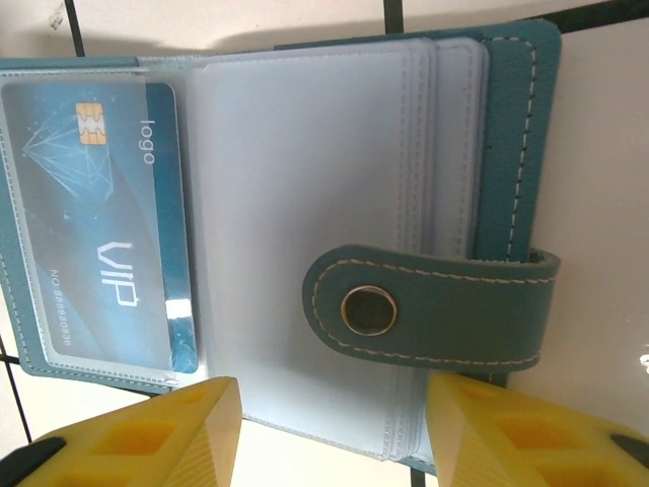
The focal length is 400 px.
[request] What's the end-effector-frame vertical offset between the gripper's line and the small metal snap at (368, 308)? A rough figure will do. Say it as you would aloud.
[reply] up three centimetres
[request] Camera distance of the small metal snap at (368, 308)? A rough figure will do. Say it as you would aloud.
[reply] seven centimetres
